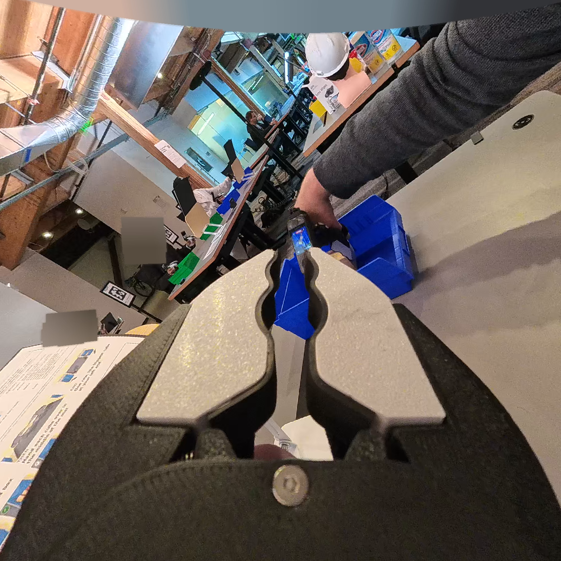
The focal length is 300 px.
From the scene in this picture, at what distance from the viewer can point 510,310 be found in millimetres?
363

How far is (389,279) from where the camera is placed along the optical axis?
0.495 metres

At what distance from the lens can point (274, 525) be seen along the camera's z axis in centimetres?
4.5

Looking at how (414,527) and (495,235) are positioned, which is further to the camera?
(495,235)

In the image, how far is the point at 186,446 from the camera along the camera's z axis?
0.061 meters

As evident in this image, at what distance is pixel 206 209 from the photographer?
12.390ft

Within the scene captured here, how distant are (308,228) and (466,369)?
48.7cm

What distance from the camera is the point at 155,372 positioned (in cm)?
7.3

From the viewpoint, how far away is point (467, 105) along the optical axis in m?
0.401

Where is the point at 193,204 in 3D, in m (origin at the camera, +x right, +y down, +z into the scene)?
(-0.807, -0.716, 2.829)

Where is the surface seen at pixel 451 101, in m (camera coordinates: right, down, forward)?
(0.237, -0.249, 0.401)

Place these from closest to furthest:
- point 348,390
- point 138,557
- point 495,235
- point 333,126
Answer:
1. point 138,557
2. point 348,390
3. point 495,235
4. point 333,126

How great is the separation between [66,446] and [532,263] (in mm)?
492

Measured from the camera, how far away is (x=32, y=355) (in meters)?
0.520

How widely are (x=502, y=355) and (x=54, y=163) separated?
6086mm

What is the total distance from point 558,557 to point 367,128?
0.520m

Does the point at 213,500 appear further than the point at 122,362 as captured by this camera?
No

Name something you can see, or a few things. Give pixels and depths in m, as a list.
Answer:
- grey sleeve [439,105]: 0.407 m
- grey counter [535,267]: 0.371 m
- blue bin [381,240]: 0.668 m
- printed instruction sheet [6,441]: 0.384 m
